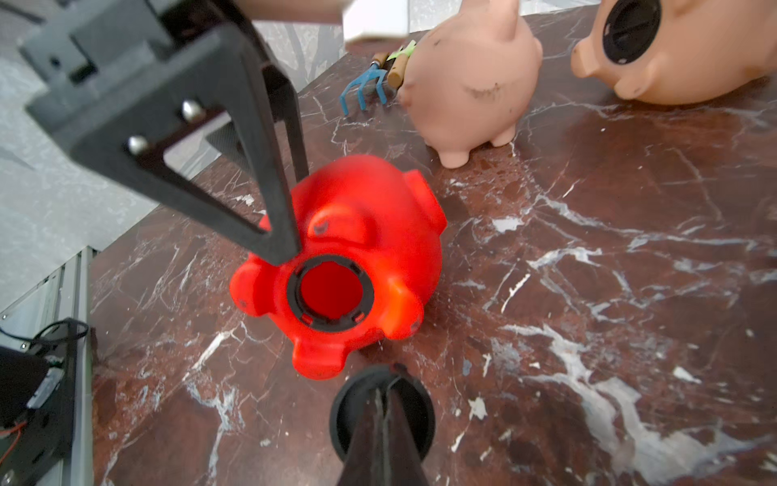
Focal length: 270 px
[INFO] the red piggy bank at pixel [368, 203] vertical displacement from TCP boresight, wrist camera: Up 47 mm
[INFO] end effector to the red piggy bank at pixel [368, 203] axial: 60 mm
[INFO] gripper advance needed to reach the tan piggy bank at pixel [473, 63]: 180 mm
[INFO] the tan piggy bank at pixel [473, 63] offset from gripper (L/R): Right 69 mm
[INFO] up-down alignment to the tan piggy bank at pixel [473, 63], tool frame: Up 110 mm
[INFO] the red piggy bank at pixel [368, 203] sideways distance from gripper: Left 6 mm
